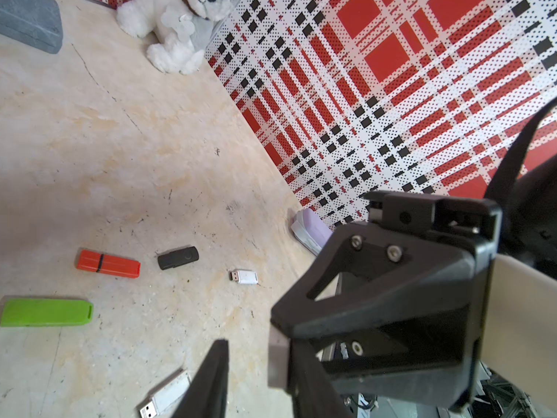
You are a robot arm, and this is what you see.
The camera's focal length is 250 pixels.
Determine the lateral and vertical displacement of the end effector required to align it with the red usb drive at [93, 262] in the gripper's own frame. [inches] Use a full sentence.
To center the red usb drive at [93, 262] on the tool axis, the gripper moves 6.3 inches left and 2.5 inches down.
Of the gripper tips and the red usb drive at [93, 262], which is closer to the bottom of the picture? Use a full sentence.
The gripper tips are closer to the bottom edge than the red usb drive at [93, 262].
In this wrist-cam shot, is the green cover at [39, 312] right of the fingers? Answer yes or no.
no
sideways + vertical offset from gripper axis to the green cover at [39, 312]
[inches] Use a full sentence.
The in-plane displacement from the gripper axis to the green cover at [39, 312] amounts to 6.9 inches left and 2.8 inches down.
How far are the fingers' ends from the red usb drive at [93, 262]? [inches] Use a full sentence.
The distance from the fingertips to the red usb drive at [93, 262] is 8.6 inches.
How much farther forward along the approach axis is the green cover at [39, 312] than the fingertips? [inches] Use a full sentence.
The approach-axis offset between the TCP and the green cover at [39, 312] is 3.2 inches.
